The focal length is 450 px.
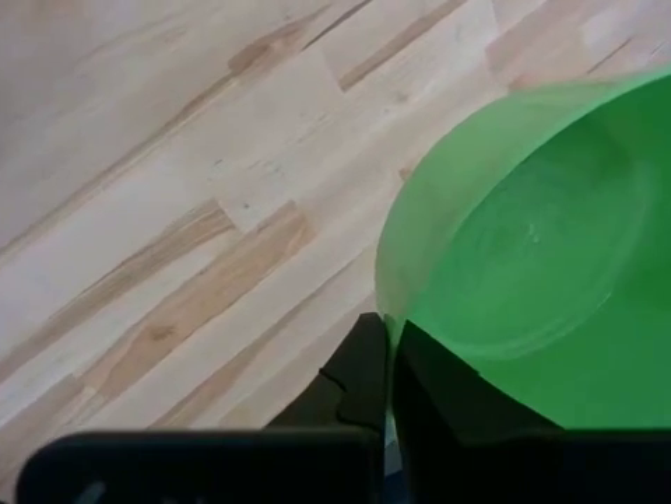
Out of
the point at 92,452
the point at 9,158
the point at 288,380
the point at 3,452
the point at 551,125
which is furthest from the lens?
the point at 288,380

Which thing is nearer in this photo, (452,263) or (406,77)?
(452,263)

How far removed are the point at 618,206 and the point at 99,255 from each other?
31.4 centimetres

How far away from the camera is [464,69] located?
0.414 m

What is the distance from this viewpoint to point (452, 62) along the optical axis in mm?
405

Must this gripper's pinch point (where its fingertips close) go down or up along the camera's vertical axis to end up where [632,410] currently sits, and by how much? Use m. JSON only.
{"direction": "down", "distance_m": 0.031}

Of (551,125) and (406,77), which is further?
(406,77)

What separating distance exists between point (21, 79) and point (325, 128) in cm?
20.3

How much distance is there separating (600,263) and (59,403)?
0.376m

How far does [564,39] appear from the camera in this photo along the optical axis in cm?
46.3

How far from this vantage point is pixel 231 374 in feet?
1.352

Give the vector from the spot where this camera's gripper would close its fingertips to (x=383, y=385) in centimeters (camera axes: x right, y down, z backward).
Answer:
(-0.4, 0.1, 3.7)

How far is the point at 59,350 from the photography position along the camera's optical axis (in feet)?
1.091

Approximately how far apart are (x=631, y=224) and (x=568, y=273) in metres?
0.027

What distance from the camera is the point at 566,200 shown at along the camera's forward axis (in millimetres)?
150

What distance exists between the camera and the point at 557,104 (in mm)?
95

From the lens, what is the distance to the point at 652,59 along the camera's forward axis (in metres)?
0.546

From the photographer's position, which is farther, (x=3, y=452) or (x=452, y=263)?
(x=3, y=452)

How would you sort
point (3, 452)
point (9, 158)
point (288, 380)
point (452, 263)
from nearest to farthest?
1. point (452, 263)
2. point (9, 158)
3. point (3, 452)
4. point (288, 380)

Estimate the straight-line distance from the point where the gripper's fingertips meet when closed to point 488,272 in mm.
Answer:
64

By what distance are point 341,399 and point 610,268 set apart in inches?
5.41

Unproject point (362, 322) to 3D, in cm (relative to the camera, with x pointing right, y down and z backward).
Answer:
(0.6, 1.6, -10.2)

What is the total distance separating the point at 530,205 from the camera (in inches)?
5.87

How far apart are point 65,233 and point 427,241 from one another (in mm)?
292

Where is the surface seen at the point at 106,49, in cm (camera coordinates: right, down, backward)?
(-14.1, -12.5, -28.2)

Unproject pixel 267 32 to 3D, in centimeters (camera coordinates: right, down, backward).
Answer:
(-4.8, -15.5, -32.3)

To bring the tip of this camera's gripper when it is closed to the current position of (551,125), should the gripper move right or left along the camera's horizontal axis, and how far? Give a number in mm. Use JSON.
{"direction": "right", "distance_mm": 29}
